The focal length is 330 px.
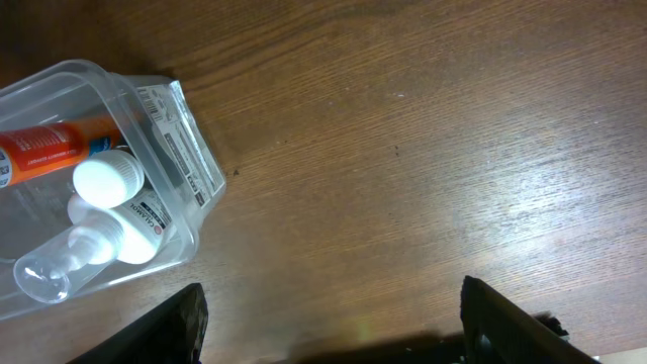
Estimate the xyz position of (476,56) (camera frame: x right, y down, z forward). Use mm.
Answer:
(118, -94, 246)

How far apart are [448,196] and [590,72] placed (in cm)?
13.9

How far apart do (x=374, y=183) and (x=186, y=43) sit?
0.630 ft

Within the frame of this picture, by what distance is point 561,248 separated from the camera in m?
0.295

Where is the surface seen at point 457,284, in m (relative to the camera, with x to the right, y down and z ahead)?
(0.133, 0.101, 0.317)

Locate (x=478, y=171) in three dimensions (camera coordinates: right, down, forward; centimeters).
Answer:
(13.4, -0.8, 27.7)

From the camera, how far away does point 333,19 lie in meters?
0.246

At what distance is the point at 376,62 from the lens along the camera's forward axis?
0.253 meters

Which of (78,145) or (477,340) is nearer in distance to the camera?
(477,340)

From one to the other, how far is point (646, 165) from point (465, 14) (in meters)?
0.194

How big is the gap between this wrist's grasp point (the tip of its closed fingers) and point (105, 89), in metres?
0.166

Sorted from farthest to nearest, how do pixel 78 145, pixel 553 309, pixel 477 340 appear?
pixel 553 309, pixel 78 145, pixel 477 340

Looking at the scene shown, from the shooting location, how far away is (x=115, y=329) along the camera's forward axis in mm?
376

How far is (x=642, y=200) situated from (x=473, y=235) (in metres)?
0.138

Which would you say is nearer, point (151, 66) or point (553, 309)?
point (151, 66)

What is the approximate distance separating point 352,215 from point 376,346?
6.24 inches

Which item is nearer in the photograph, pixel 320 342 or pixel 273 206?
pixel 273 206

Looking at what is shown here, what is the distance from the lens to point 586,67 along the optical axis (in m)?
0.243

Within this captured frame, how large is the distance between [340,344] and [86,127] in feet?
1.016

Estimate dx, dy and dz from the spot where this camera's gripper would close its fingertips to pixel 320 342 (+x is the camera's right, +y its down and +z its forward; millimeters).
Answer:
(1, 142, 262)

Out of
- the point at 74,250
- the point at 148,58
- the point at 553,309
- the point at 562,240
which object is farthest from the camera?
the point at 553,309

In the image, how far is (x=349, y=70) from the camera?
0.257 metres

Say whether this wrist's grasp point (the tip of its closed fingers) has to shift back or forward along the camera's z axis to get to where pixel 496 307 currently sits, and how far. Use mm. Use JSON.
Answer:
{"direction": "back", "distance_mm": 19}

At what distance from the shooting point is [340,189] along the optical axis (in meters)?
0.293

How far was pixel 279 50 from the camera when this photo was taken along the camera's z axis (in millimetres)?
256

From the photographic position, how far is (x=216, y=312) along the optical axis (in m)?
0.355

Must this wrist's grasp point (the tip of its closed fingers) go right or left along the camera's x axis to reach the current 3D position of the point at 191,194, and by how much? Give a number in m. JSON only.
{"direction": "left", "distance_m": 0.088}
